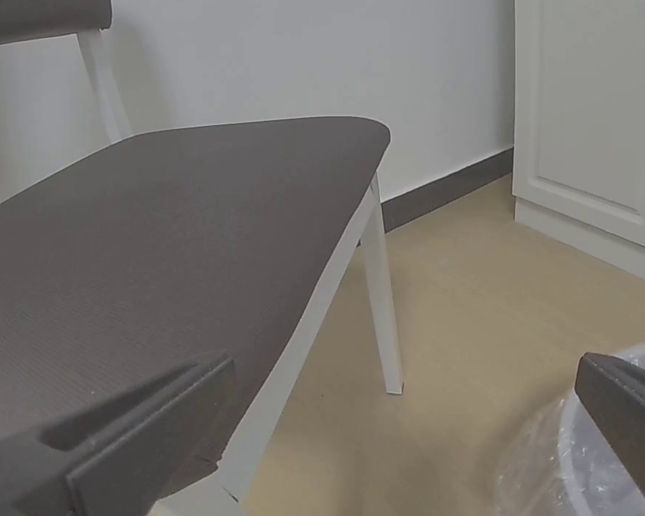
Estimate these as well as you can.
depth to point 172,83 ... 24.1 in
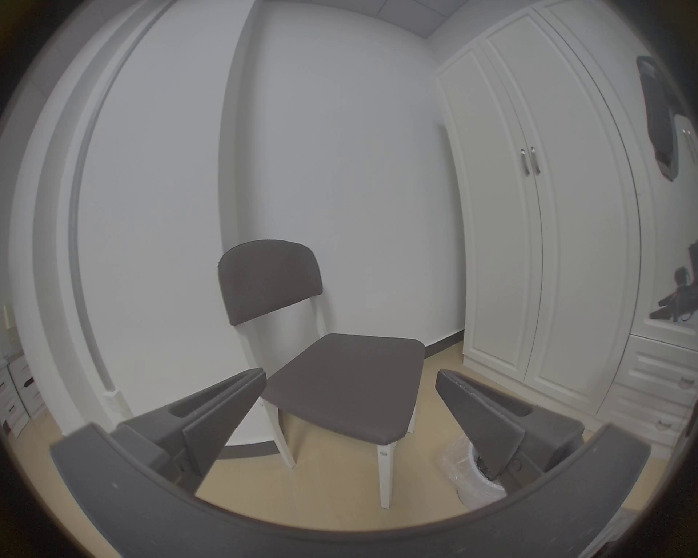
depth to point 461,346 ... 47.2 in
